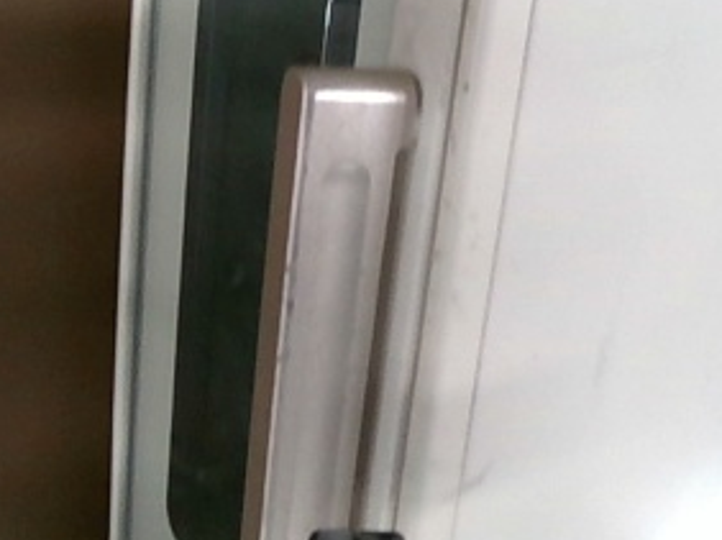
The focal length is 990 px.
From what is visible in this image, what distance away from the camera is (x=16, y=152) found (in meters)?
0.361

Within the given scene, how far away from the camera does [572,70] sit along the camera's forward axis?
0.679 ft

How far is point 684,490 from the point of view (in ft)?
0.947

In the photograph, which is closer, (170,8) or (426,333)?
(426,333)

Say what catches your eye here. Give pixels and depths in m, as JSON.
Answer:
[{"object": "door", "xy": [206, 206], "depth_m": 0.308}]

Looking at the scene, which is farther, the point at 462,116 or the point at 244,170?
the point at 244,170

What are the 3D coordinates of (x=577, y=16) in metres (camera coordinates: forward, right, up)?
(0.203, 0.046, 0.053)

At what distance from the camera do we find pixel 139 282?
0.361 metres

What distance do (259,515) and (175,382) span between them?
12.1 cm

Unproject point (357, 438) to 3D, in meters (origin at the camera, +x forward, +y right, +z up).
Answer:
(0.228, 0.000, -0.038)

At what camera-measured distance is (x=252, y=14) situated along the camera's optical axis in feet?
0.897

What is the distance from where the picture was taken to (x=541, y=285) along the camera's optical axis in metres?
0.223

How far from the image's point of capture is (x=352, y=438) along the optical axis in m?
0.227

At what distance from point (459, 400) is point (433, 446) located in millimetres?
12

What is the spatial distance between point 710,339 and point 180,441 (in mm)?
175

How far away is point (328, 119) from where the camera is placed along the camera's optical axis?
199 mm

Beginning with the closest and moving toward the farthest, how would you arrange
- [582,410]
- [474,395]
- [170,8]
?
[474,395] → [582,410] → [170,8]
